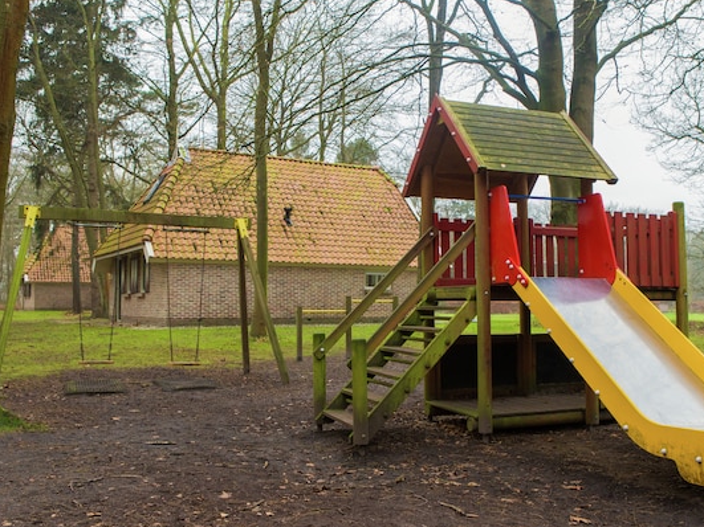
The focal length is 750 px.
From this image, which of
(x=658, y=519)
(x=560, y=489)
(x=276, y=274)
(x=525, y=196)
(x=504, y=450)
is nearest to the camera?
(x=658, y=519)

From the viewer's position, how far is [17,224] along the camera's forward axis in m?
48.8

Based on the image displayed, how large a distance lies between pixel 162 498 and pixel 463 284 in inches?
180

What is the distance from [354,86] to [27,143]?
62.6 ft

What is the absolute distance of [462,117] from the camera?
26.0 ft

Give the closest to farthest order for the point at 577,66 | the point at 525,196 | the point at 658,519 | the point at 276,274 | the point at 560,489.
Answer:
the point at 658,519
the point at 560,489
the point at 525,196
the point at 577,66
the point at 276,274

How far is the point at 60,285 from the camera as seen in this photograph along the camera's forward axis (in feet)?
168

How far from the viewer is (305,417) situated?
8597mm

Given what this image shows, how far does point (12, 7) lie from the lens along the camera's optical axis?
24.9 ft

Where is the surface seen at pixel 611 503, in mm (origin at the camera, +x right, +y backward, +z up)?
(1746, -4937, -1618)

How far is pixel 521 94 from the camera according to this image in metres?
12.1

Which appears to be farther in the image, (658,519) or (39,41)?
(39,41)

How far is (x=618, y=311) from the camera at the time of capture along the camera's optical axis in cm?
679

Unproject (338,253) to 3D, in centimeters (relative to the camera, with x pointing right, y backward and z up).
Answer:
(-45, -2650, 35)

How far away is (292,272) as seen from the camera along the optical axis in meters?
25.6

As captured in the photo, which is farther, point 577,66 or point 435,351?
point 577,66

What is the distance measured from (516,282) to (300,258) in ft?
62.2

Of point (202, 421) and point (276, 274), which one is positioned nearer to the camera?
point (202, 421)

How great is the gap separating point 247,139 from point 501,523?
319 inches

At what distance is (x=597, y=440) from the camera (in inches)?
282

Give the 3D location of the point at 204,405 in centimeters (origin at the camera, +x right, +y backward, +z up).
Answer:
(-183, -952, -178)

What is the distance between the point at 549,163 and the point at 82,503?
519cm

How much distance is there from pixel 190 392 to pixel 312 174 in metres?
19.3
